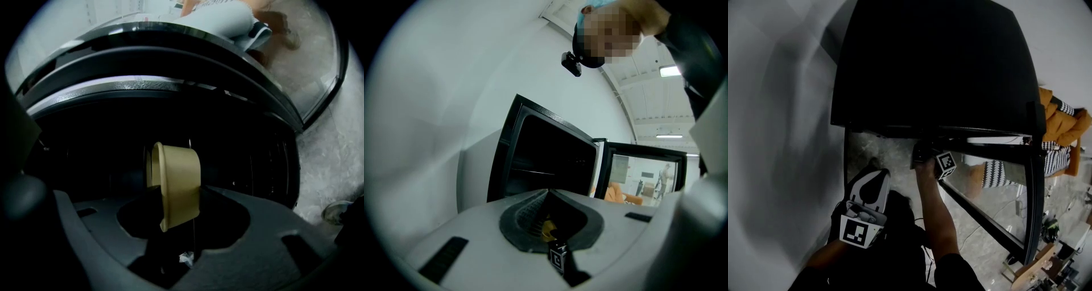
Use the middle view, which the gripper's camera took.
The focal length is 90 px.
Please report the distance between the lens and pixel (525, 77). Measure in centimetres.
Close to 47.8 centimetres.
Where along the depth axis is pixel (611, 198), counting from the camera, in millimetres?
That's 905 millimetres.
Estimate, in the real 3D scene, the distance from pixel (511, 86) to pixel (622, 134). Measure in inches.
About 93.4 inches apart.
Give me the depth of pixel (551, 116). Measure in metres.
Estimated at 0.217 metres.
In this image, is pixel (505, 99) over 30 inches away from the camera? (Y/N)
N
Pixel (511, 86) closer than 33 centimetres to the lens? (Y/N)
N
